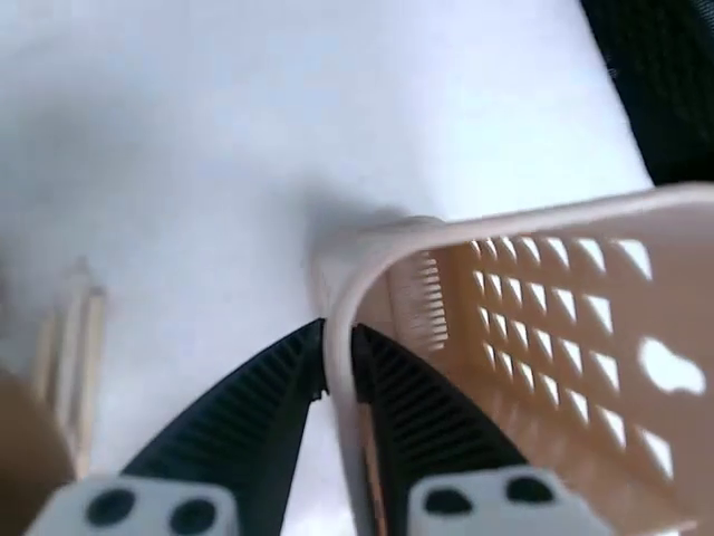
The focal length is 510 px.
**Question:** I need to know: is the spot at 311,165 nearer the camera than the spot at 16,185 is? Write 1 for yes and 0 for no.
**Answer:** 0

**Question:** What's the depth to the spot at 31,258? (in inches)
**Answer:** 8.3 inches

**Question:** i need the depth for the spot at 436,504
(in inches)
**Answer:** 3.0 inches

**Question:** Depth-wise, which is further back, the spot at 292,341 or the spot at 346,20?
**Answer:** The spot at 346,20

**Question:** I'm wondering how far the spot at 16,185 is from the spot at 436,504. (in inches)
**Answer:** 8.3 inches

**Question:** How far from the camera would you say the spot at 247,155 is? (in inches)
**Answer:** 9.3 inches

